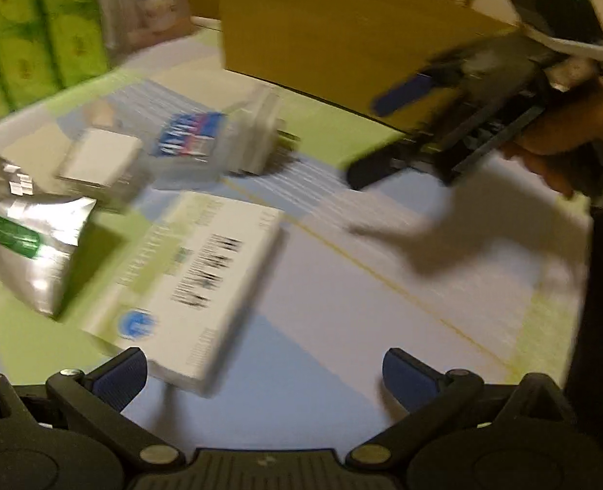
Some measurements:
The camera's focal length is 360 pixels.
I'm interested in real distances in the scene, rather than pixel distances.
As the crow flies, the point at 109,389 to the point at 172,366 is 0.06 metres.
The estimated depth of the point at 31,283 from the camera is 0.19 metres.
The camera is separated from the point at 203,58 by 0.50 metres.
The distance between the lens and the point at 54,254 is 0.19 metres.
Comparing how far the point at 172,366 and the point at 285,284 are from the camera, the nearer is the point at 172,366.
